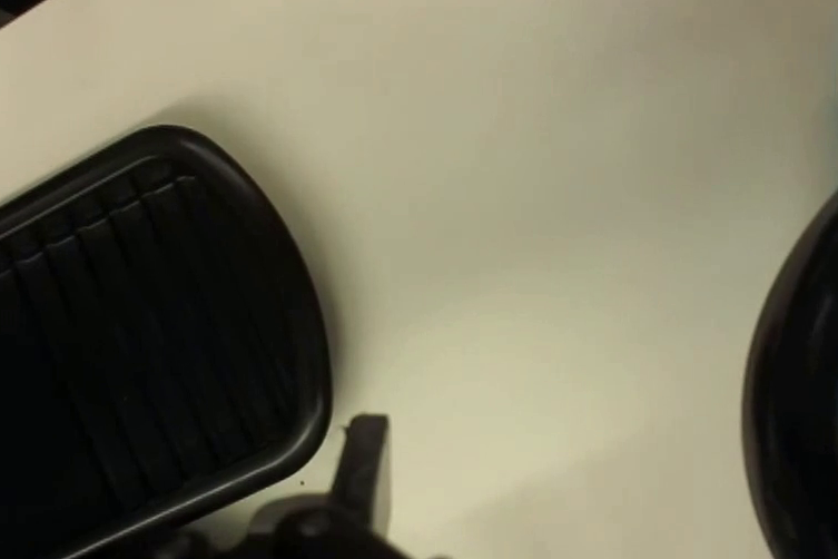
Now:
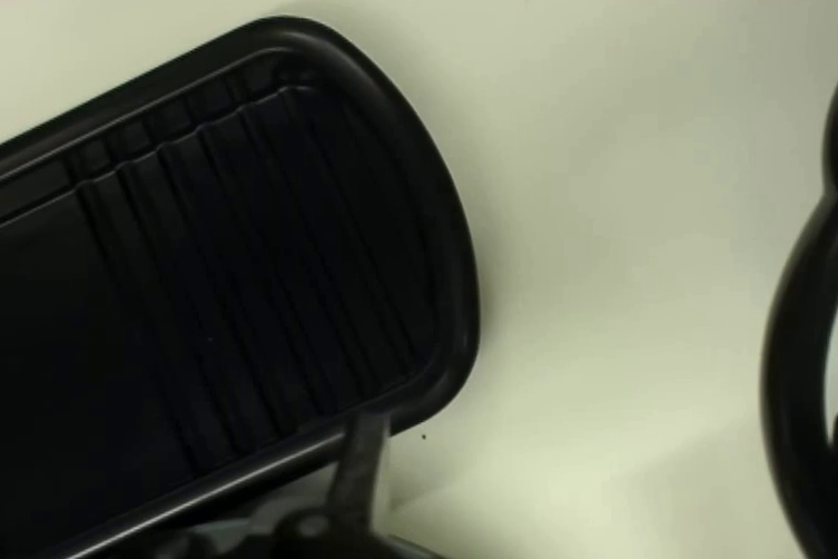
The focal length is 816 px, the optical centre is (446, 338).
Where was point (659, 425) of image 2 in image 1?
[503, 472]
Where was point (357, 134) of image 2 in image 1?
[236, 221]
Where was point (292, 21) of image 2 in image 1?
[171, 129]
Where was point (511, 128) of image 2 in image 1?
[374, 209]
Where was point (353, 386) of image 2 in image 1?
[242, 438]
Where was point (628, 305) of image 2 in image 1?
[476, 367]
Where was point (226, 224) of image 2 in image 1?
[135, 297]
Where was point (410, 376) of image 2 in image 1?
[285, 432]
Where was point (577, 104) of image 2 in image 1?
[430, 186]
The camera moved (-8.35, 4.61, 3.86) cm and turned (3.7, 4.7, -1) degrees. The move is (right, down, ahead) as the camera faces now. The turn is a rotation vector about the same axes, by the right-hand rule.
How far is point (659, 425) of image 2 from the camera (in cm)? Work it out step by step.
In image 1: (503, 472)
Lens distortion: small
Corrected for the turn = (503, 472) rotated by (-3.7, -4.7, 1) degrees = (433, 527)
Disparity in x = 433 - 659 = -226 px
Pixels from centre = 433 - 446 = -13 px
Depth = (focal length * move right - pixels from centre * move ahead) / disparity = (816 * (-8.35) - (-13) * 3.86) / (-226) = (-6813.6 - (-50.18)) / (-226) = -6763.42 / (-226) = 29.9 cm
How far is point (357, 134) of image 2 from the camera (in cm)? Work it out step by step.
In image 1: (236, 221)
Lens distortion: small
Corrected for the turn = (236, 221) rotated by (-3.7, -4.7, 1) degrees = (166, 268)
Disparity in x = 166 - 357 = -191 px
Pixels from centre = 166 - 446 = -280 px
Depth = (focal length * move right - pixels from centre * move ahead) / disparity = (816 * (-8.35) - (-280) * 3.86) / (-191) = (-6813.6 - (-1080.8)) / (-191) = -5732.8 / (-191) = 30.0 cm
